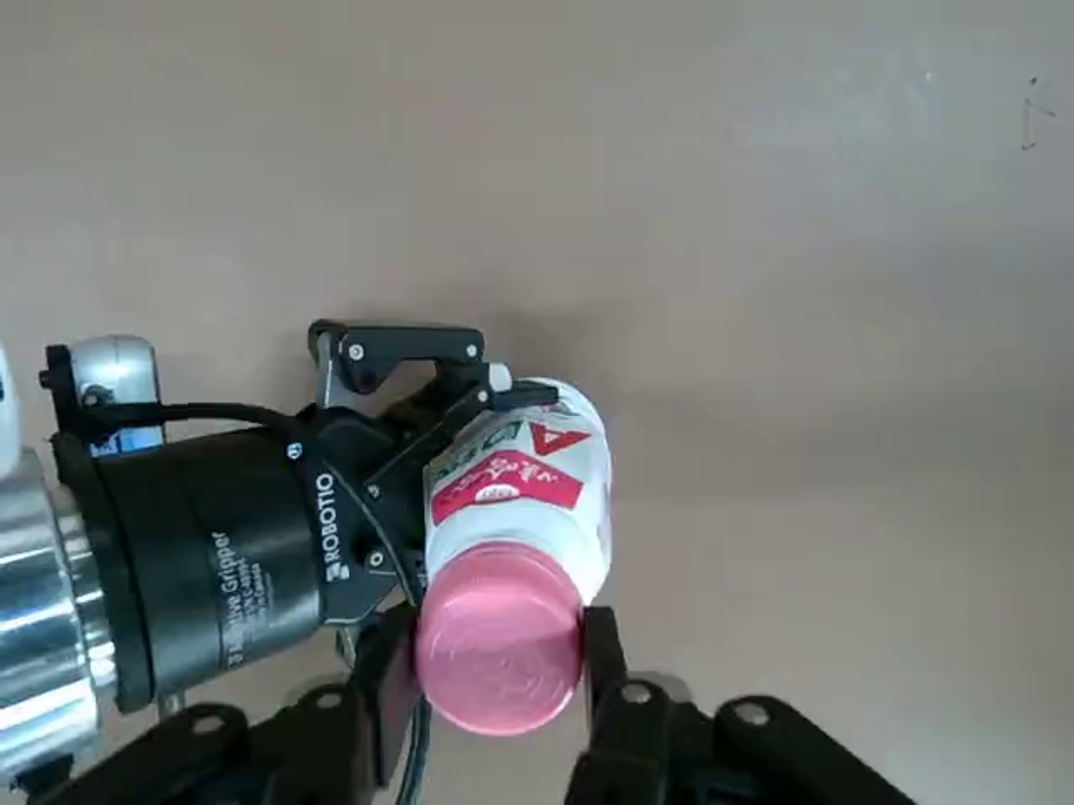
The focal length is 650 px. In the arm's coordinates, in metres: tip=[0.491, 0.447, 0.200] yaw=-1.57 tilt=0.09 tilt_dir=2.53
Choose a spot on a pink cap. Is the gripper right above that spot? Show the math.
Pink cap: pixel (499, 651)
Going straight down, the gripper lands at: (503, 632)
Offset right in the image ~ 0.001 m
Offset up in the image ~ 0.004 m
Image right, in the arm's axes = (cos(yaw), sin(yaw)) = (cos(-1.57), sin(-1.57)) = (0.001, -1.000)
Image up, in the arm's axes = (-sin(yaw), cos(yaw)) = (1.000, 0.001)
Move = offset right * image right + offset up * image up = 0.001 * (0.001, -1.000) + 0.004 * (1.000, 0.001) = (0.004, -0.001) m
Goal = tip + move = (0.491, 0.447) + (0.004, -0.001) = (0.495, 0.446) m
Length of the move = sqrt(0.004**2 + (-0.001)**2) = 0.004 m
Lined up (within 0.02 m)? 0.004 < 0.02, so yes
